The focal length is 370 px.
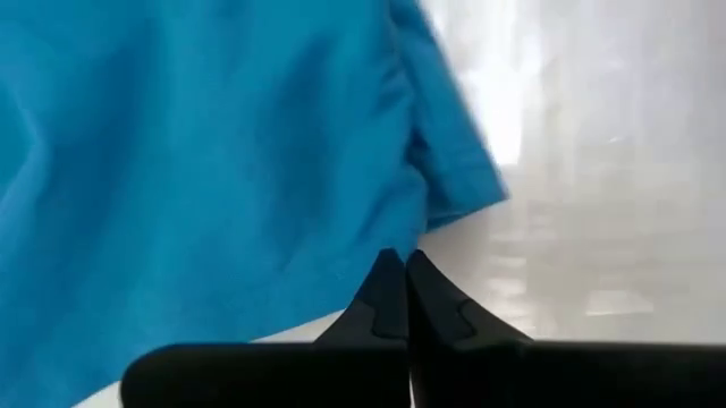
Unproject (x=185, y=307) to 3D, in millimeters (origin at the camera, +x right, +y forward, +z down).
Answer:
(-72, 147, 41)

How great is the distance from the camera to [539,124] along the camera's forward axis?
125 millimetres

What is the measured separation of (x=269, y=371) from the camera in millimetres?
36

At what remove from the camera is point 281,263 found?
0.141 meters

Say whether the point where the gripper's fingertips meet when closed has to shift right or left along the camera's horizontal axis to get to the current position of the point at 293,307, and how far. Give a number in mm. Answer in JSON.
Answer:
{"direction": "left", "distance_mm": 38}

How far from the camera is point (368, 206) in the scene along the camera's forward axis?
0.434ft

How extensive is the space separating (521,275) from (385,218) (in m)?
0.053

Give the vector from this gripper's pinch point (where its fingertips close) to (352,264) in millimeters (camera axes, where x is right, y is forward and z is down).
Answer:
(-15, 27, 3)

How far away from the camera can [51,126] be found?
143 mm

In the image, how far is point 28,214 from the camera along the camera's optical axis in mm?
146

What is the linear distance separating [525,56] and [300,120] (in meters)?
0.081

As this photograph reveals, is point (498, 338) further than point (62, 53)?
No

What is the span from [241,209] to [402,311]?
9.2 cm

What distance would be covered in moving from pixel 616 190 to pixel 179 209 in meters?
0.161

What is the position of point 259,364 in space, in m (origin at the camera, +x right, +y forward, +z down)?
(-0.010, 0.035, 0.015)

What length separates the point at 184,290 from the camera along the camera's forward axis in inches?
5.76

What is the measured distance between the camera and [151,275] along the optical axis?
0.492 feet

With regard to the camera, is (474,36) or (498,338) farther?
(474,36)

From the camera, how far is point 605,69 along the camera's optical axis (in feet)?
0.392

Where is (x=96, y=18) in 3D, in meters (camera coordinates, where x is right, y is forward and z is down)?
(-0.105, 0.143, -0.073)

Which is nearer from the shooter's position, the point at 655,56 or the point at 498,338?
the point at 498,338

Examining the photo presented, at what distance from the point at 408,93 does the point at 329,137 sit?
0.033 meters

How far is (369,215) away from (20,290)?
0.147 meters

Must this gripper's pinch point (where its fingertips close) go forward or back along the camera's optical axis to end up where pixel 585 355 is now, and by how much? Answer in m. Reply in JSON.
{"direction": "back", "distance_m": 0.075}

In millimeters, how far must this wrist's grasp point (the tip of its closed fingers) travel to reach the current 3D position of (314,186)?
49
